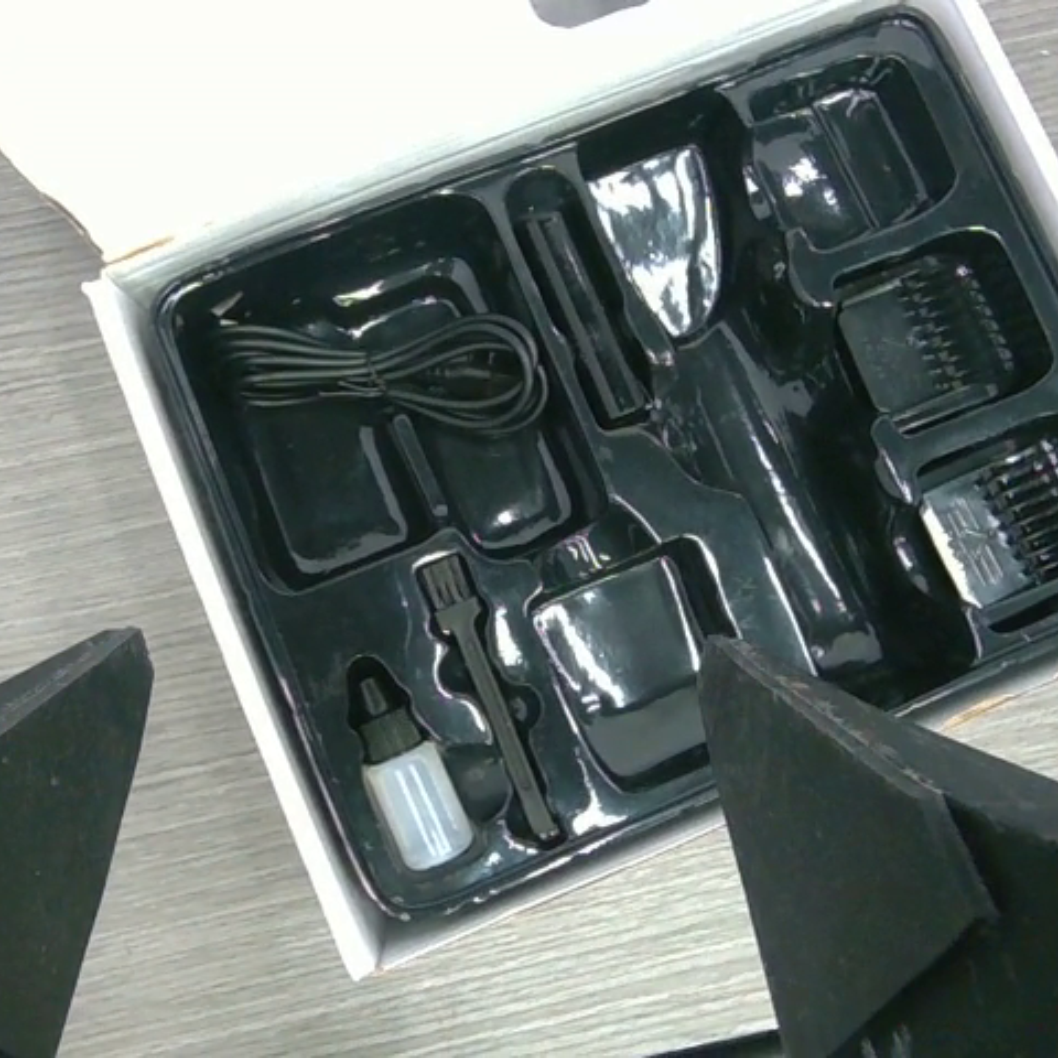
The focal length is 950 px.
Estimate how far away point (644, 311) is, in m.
0.276
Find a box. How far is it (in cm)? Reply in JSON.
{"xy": [201, 120], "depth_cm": 26.1}
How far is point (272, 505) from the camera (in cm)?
30.2
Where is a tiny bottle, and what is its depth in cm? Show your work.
Pixel: (402, 772)
Edges: (364, 682), (445, 863)
Span in pixels = √((445 - 364)² + (863 - 682)²) = 198 px
Physical span ≈ 5.3 cm
Depth = focal length × physical span / span in pixels = 950 × 5.3 / 198 = 25.4 cm
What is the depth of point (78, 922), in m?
0.121
